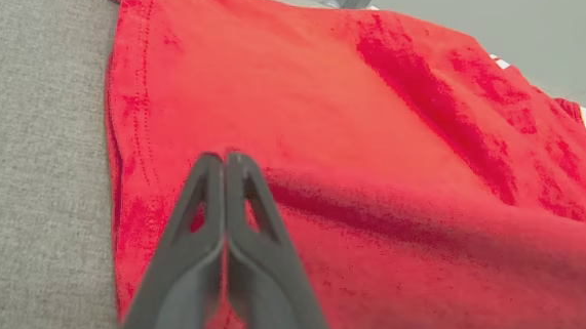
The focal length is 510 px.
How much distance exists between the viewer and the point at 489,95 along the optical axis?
0.354m

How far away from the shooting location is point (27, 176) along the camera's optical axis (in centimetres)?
17.5

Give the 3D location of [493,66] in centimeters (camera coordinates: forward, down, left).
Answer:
(36.4, -6.9, -13.6)

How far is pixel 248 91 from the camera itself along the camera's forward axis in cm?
26.5

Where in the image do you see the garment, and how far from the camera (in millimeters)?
[474,303], 203 millimeters

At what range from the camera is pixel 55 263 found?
160mm

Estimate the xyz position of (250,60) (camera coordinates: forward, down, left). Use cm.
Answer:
(28.5, -6.0, 2.3)

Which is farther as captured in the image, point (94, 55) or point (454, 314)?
point (94, 55)

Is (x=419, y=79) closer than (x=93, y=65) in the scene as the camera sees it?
No

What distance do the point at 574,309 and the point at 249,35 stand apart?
21.3 centimetres

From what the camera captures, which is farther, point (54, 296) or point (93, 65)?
point (93, 65)

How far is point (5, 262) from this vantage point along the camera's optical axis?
0.152 meters

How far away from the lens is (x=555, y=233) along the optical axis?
214mm

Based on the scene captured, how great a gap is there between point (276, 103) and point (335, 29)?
0.359 ft

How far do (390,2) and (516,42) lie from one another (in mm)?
244

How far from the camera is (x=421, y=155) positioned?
0.984 ft

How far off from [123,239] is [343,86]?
0.596 feet

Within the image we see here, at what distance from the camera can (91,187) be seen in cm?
18.5
